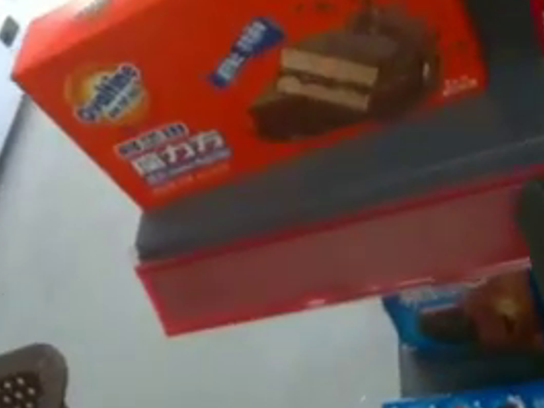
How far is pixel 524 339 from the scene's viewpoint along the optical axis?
2.057ft

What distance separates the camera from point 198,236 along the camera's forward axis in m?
0.295

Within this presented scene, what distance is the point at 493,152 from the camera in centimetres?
25.0

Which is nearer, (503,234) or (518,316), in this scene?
(503,234)

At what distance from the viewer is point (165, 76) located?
256 millimetres

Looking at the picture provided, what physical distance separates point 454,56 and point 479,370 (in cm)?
45.9

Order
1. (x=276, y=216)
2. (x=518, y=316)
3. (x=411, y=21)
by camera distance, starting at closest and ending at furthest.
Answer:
(x=411, y=21) → (x=276, y=216) → (x=518, y=316)

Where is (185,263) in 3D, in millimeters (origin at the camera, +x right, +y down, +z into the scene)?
(-39, 26, 297)

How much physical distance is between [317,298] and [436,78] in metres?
0.101

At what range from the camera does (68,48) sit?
0.244 meters

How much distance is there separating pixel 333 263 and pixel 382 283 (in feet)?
0.071

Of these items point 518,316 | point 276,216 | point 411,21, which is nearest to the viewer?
point 411,21

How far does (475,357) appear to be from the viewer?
653mm

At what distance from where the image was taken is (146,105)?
0.267m

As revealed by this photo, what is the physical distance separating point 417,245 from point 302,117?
2.65 inches

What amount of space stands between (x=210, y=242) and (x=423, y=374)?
0.436m

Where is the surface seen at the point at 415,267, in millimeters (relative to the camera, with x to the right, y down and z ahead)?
(55, 25, 270)

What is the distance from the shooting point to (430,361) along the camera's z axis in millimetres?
668

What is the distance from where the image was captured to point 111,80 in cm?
25.6

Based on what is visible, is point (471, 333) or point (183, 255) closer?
point (183, 255)

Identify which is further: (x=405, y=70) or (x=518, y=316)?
(x=518, y=316)

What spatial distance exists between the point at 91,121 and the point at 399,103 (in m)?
0.124

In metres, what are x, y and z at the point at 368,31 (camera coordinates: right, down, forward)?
(0.033, -0.060, 0.243)
